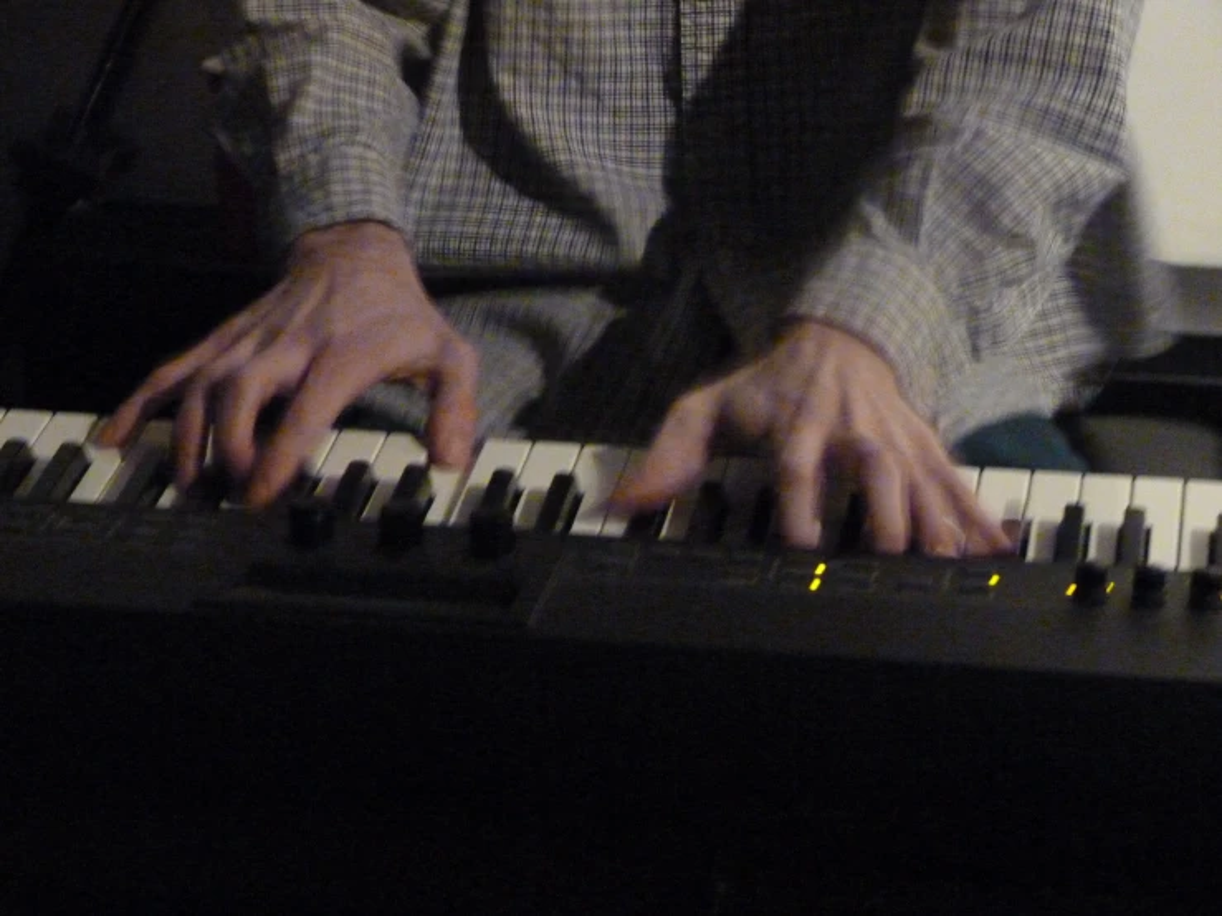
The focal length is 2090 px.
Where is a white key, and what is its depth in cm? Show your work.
Position in the image: (1161, 516)
Opposite edges: (1156, 478), (1166, 567)
Span in the image = √((1166 - 1156)² + (567 - 478)²) = 90 px
True span ≈ 4.1 cm
Depth = focal length · true span / span in the image = 2090 · 4.1 / 90 = 95.2 cm
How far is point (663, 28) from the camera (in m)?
1.342
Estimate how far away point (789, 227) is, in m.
1.337
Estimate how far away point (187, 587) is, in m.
0.897
